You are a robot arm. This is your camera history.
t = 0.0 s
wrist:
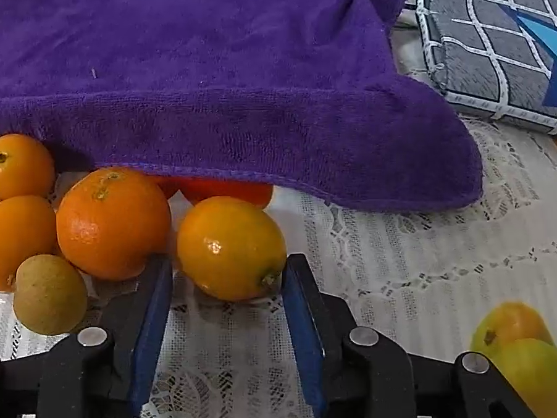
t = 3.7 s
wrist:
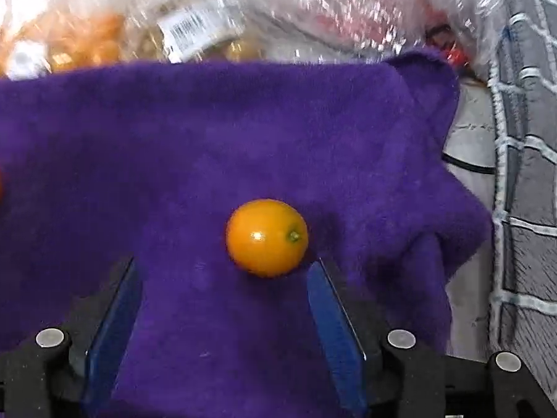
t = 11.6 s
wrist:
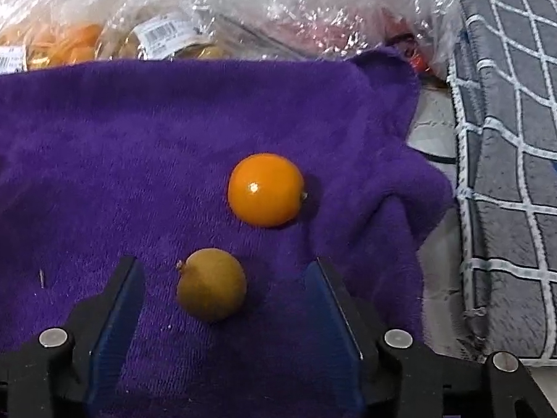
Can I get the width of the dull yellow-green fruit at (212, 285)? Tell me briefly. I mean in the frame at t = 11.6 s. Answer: The span of the dull yellow-green fruit at (212, 285) from edge to edge is 2.5 centimetres.
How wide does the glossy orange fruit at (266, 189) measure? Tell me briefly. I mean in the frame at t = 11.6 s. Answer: The true width of the glossy orange fruit at (266, 189) is 3.4 centimetres.
